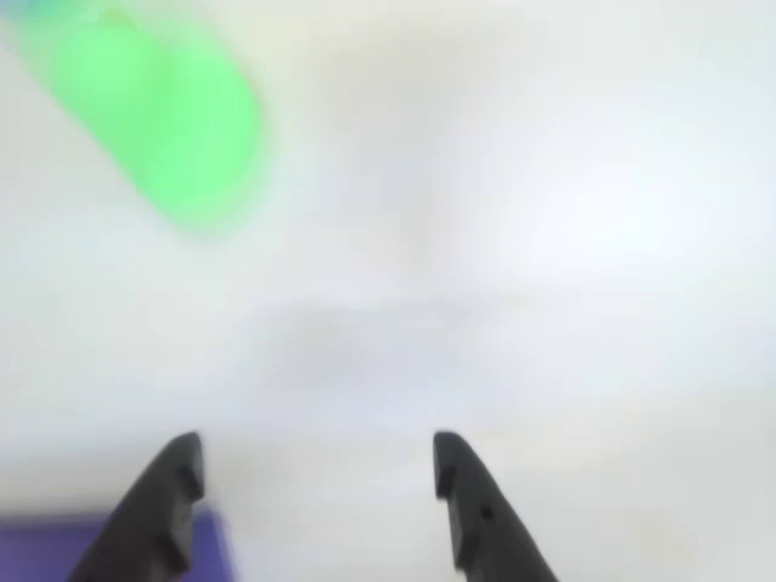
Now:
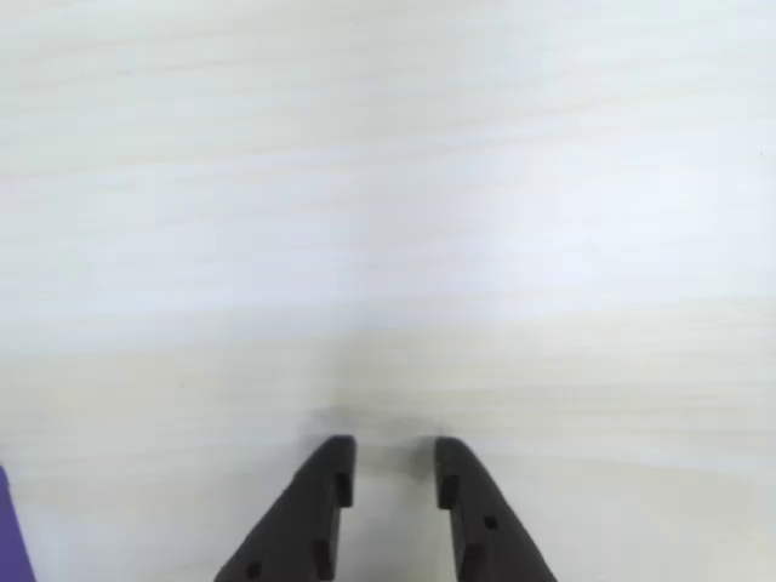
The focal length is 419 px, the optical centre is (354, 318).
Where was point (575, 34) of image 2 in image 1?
[559, 251]
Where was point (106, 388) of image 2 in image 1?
[238, 516]
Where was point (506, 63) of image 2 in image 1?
[511, 274]
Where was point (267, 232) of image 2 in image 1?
[349, 398]
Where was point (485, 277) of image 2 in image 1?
[512, 425]
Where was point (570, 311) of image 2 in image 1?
[577, 448]
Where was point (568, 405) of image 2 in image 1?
[583, 518]
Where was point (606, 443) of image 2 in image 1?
[615, 545]
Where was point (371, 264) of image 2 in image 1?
[427, 418]
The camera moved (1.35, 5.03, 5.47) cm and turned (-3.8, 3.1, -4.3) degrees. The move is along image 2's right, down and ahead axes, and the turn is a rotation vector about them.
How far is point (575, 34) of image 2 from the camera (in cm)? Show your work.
Match in image 1: (559, 251)
Lens distortion: small
With the camera's turn undone = (559, 251) rotated by (3.8, -3.1, 4.3) degrees = (539, 239)
Parallax in y = 239 - 34 = 205 px
Pixels from centre = 239 - 318 = -79 px
Depth = (focal length · move down - pixels from centre · move ahead) / parallax = (419 · 5.03 - (-79) · 5.47) / 205 = (2107.57 - (-432.13)) / 205 = 2539.7 / 205 = 12.4 cm
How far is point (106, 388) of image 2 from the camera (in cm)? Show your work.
Match in image 1: (238, 516)
Lens distortion: small
With the camera's turn undone = (238, 516) rotated by (3.8, -3.1, 4.3) degrees = (203, 476)
Parallax in x = 203 - 106 = 97 px
Pixels from centre = 203 - 354 = -151 px
Depth = (focal length · move right - pixels from centre · move ahead) / parallax = (419 · 1.35 - (-151) · 5.47) / 97 = (565.65 - (-825.97)) / 97 = 1391.62 / 97 = 14.3 cm
